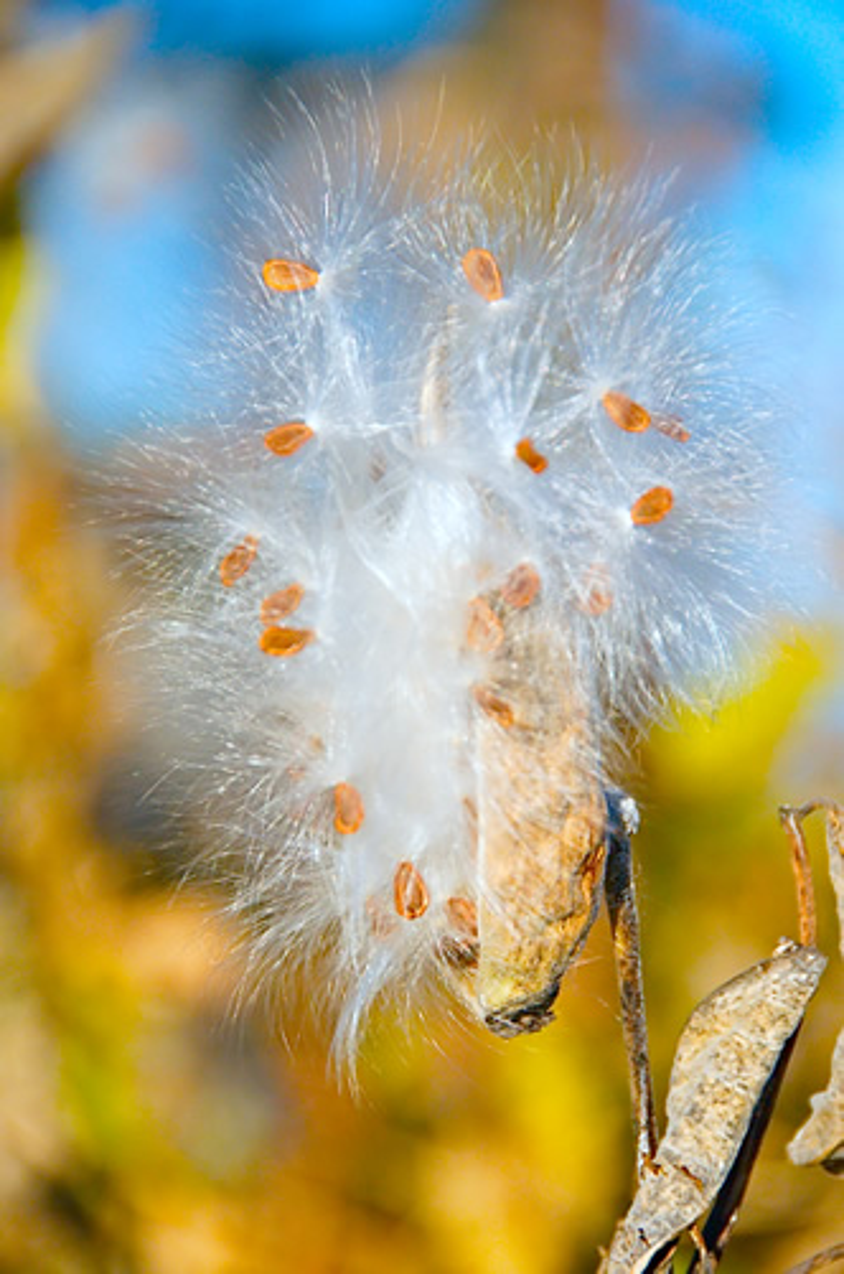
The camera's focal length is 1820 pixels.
How wide should I open the fingers to get around the milkweed seed pod? Reply in plain English.
In reality, the milkweed seed pod is 3.0 inches wide.
Estimate the actual length of the milkweed seed pod. Reply in plain English.
At full length, the milkweed seed pod measures close to 4.5 inches.
How long is the dried plant stem at (631, 982) physically? Reply in plain English.
The span of the dried plant stem at (631, 982) along its longest direction is 1.7 inches.
